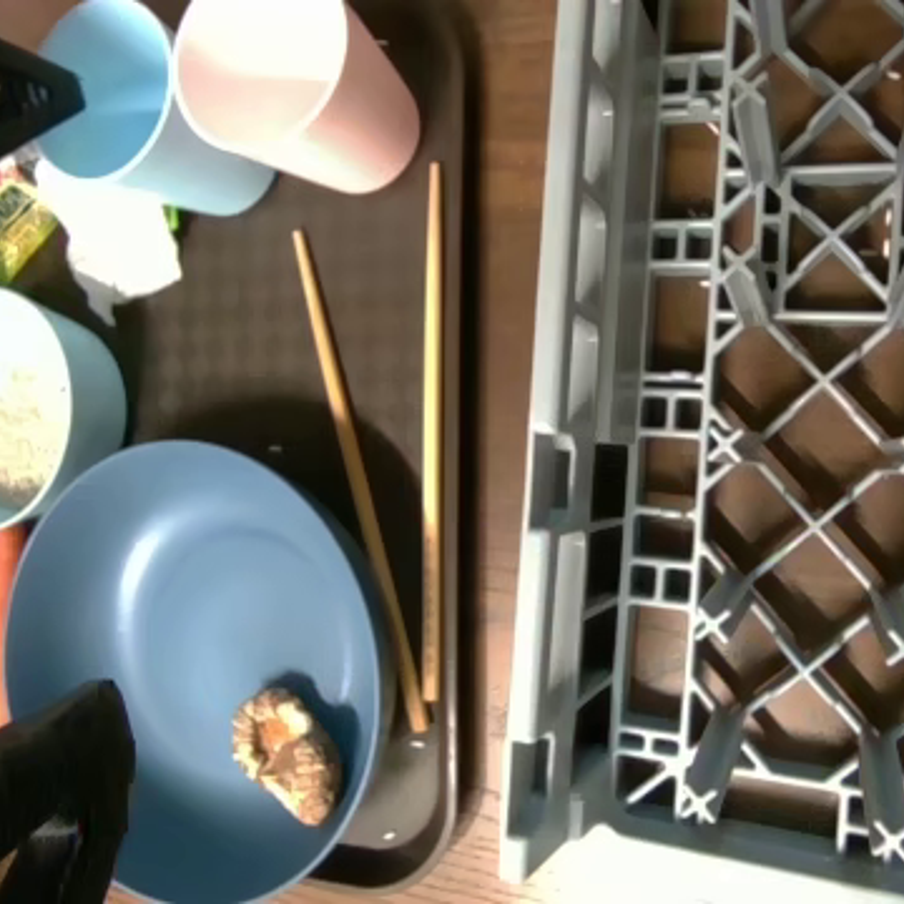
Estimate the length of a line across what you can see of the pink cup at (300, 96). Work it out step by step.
True size: about 9.1 cm
Edges: (179, 96), (410, 96)
Size in the image = 410 - 179 = 231 px
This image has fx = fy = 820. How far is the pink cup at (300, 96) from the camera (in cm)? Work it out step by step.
Depth = focal length * true size / size in the image = 820 * 9.1 / 231 = 32.3 cm
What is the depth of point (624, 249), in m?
0.302
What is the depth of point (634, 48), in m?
0.293
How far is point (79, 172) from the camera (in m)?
0.333
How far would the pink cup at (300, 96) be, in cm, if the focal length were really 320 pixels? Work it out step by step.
Depth = focal length * true size / size in the image = 320 * 9.1 / 231 = 12.6 cm
